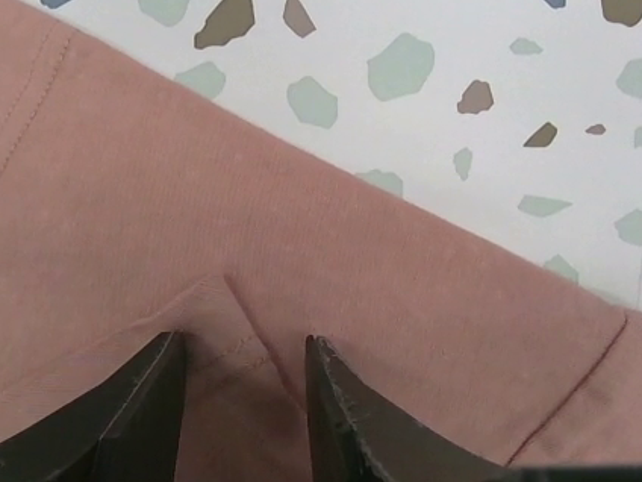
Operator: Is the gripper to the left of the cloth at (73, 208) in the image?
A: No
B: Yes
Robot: A
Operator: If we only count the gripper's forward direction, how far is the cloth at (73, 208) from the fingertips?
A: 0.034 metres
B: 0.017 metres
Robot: A
